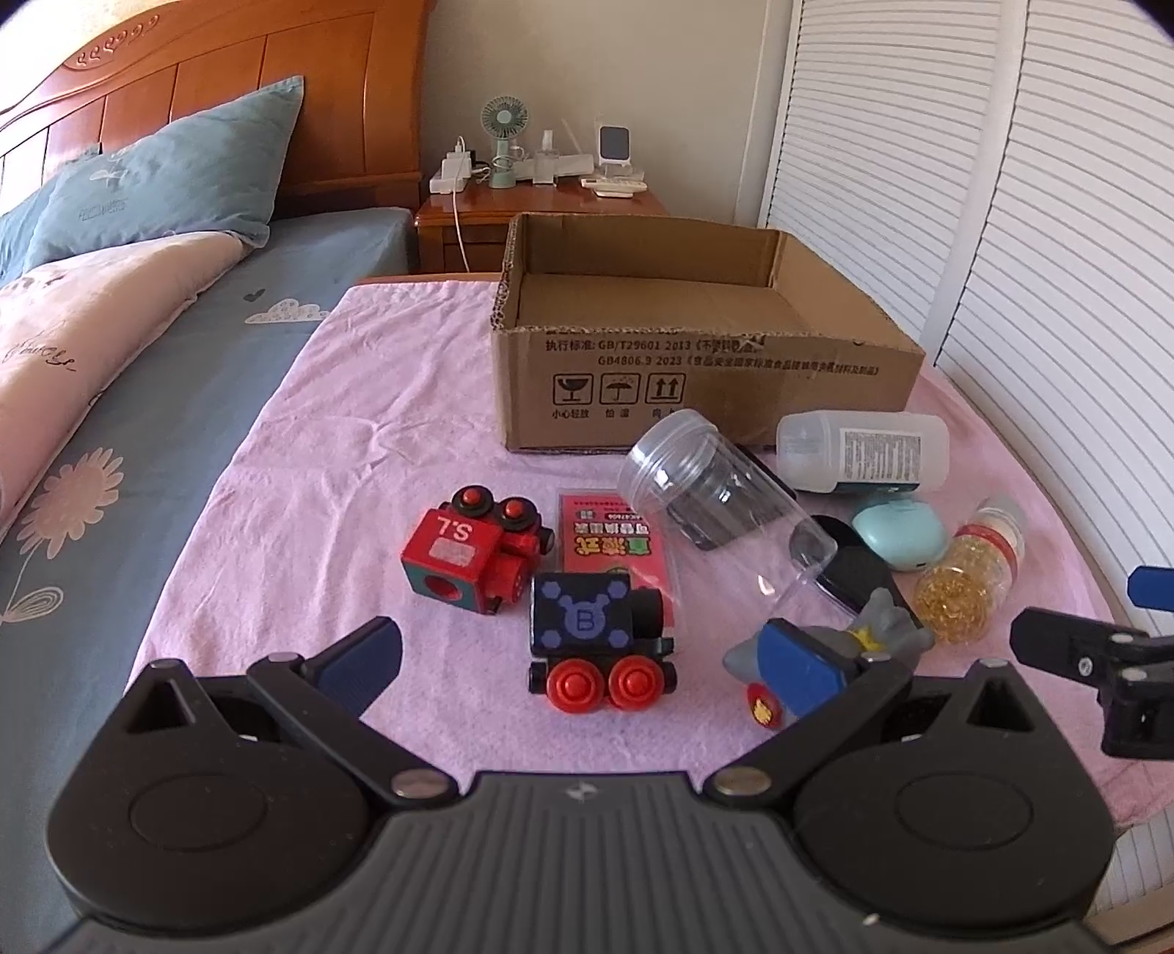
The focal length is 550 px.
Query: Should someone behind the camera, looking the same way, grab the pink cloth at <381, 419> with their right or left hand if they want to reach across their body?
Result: right
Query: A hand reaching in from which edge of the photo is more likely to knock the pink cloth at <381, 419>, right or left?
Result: left
